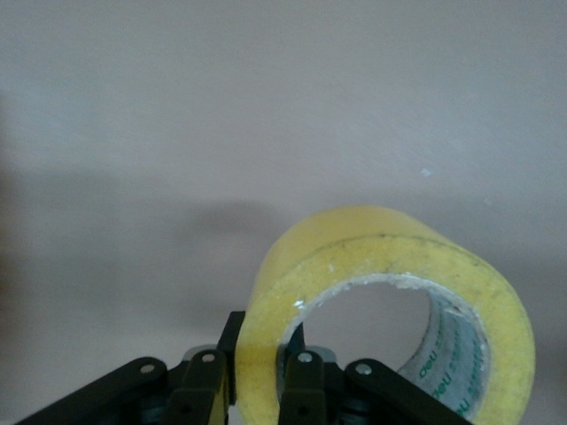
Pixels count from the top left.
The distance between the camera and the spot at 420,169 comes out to 12.3 inches.
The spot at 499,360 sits 5.0 inches from the camera.
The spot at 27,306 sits 11.5 inches from the camera.
